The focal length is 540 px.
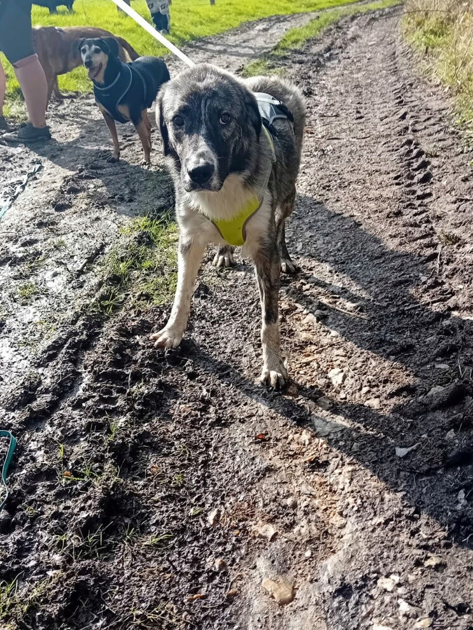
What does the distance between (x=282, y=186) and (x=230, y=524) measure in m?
2.35

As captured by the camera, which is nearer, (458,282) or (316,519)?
(316,519)

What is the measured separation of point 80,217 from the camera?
5169 millimetres

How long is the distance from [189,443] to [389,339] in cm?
143

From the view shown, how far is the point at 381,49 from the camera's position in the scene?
1263 cm

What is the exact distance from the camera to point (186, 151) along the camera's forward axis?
10.3 ft

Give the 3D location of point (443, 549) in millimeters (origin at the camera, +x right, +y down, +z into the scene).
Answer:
(805, 912, 1995)

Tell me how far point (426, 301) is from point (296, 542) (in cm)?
203

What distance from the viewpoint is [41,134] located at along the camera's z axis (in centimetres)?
733

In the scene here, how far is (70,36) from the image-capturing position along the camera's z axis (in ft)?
29.7

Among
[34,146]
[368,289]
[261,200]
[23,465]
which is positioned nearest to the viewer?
[23,465]

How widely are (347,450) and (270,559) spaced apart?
0.72m

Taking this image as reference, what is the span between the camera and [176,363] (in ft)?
11.0

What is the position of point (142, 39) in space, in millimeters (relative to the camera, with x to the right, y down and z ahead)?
(-2106, -6246, 13042)

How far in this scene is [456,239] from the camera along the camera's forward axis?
4.11m

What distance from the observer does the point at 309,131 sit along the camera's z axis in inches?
297

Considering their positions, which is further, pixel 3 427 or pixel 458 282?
pixel 458 282

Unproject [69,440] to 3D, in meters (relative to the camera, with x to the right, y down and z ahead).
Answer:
(-0.84, 0.64, 2.73)

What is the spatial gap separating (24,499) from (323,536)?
4.39 ft

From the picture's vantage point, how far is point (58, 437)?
9.01ft

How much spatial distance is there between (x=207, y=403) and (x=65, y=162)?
4.65 metres

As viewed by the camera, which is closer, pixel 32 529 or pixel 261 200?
pixel 32 529

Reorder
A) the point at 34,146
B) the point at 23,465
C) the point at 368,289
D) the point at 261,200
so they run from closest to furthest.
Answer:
1. the point at 23,465
2. the point at 261,200
3. the point at 368,289
4. the point at 34,146
